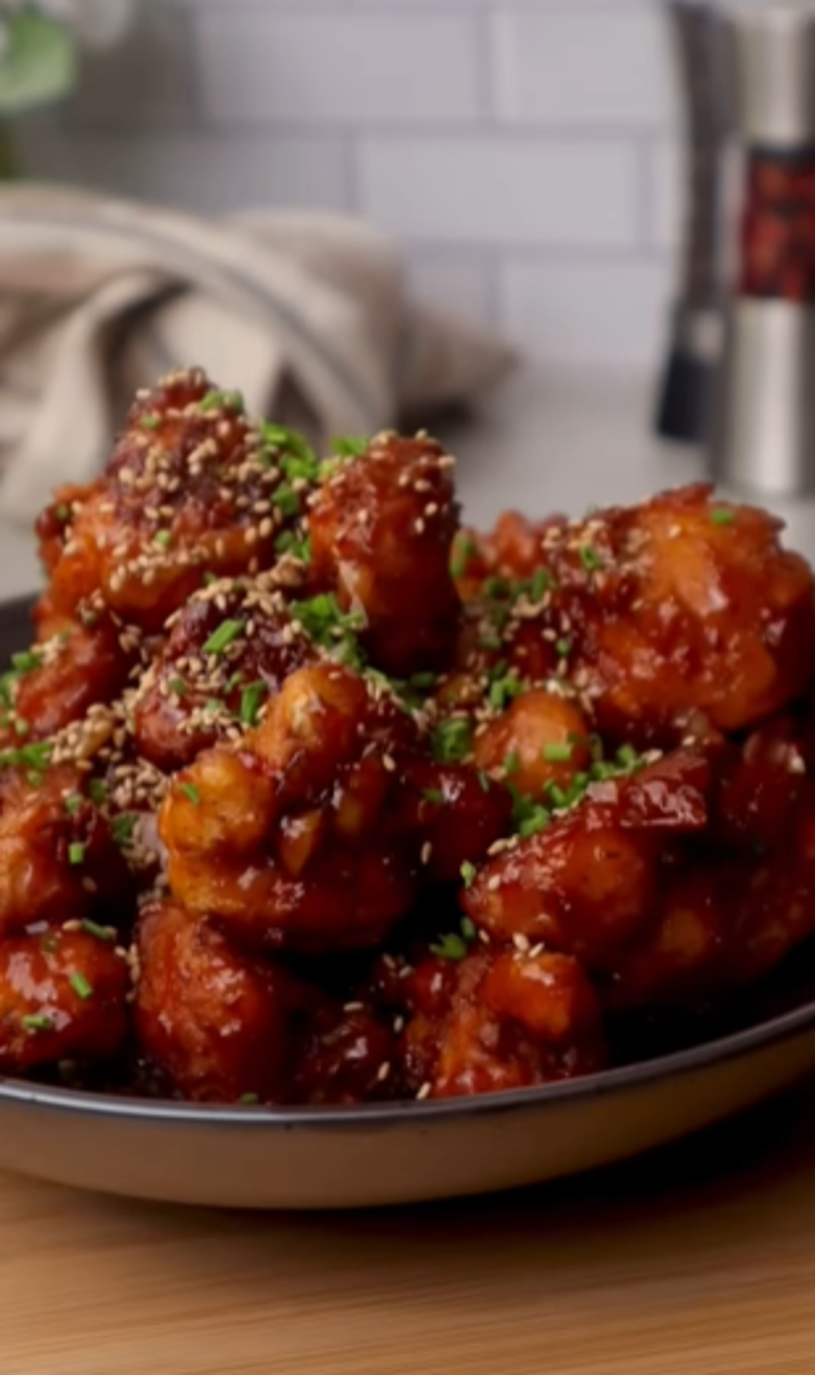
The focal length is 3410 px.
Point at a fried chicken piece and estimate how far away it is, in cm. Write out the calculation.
Pixel: (298, 821)
Edges: (245, 942), (361, 679)
Size in pixels = √((361 - 245)² + (942 - 679)²) = 287 px
Physical size ≈ 5.3 cm
Depth = focal length × physical size / size in pixels = 3410 × 5.3 / 287 = 63.0 cm
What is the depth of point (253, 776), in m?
0.627
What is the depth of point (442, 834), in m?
0.647
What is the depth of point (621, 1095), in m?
0.595
